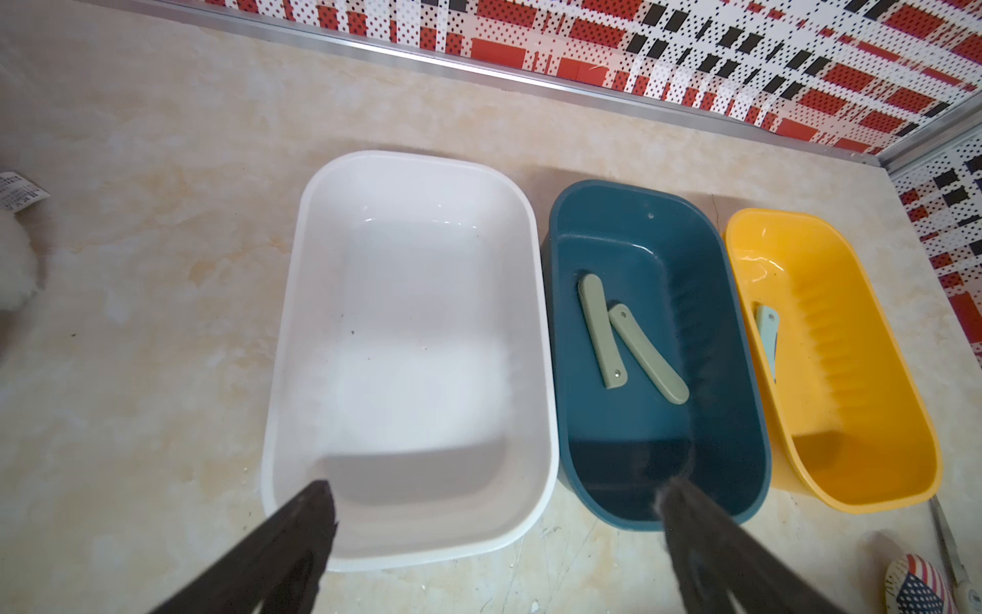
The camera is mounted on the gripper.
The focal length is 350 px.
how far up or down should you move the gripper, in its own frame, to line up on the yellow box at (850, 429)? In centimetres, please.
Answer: It's 17.2 centimetres down.
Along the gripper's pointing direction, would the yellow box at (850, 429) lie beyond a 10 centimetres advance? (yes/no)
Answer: yes
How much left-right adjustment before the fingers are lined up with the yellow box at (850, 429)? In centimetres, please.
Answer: 35.4 centimetres right, more or less.
